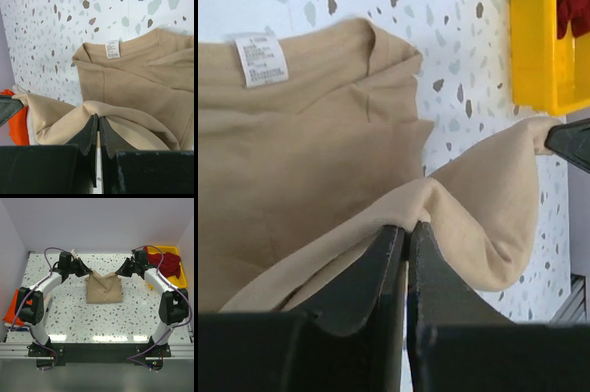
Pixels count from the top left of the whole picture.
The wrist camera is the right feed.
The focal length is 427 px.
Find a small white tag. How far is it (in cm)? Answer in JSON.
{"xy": [262, 60], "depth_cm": 27.5}
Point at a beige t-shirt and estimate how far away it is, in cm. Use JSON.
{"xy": [218, 186], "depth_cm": 25.9}
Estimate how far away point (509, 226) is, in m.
0.20
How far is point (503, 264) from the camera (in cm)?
18.8
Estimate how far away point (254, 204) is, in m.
0.28
